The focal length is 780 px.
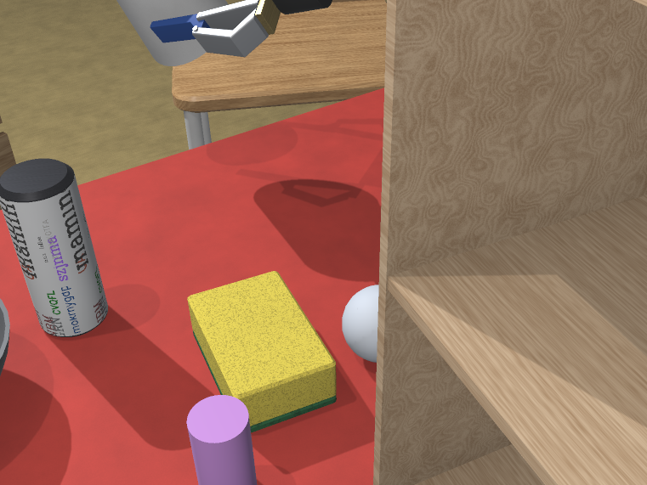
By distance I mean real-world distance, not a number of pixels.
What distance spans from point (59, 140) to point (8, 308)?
1584 mm

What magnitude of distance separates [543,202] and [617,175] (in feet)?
0.150

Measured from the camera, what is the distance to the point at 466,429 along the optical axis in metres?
0.475

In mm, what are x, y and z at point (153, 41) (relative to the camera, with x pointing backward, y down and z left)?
(-700, -179, 151)

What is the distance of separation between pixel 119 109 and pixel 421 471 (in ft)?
6.431

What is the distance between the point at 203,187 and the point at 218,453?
0.378 metres

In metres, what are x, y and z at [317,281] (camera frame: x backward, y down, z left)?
(-0.655, 0.033, 0.005)

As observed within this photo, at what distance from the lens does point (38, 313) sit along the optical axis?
0.598m

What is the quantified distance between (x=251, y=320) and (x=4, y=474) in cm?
18.9

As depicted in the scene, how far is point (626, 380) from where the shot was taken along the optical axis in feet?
1.035

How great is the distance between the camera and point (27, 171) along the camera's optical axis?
550 millimetres

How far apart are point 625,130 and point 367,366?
0.268 meters

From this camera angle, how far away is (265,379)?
0.516 m

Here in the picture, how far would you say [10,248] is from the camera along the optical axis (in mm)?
701

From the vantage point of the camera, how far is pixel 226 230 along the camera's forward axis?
28.18 inches

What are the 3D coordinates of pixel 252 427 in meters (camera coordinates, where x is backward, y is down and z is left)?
(-0.527, 0.125, 0.047)

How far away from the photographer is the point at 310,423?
535 millimetres

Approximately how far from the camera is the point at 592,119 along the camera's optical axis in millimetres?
370
